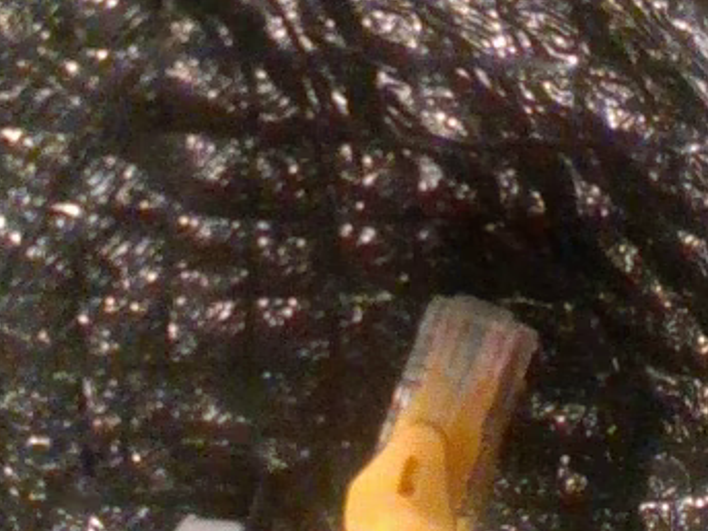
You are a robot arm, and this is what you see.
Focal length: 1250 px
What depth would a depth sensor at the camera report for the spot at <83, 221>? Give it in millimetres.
141

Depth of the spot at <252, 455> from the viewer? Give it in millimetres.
150

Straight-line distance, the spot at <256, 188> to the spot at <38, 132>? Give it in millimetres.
24

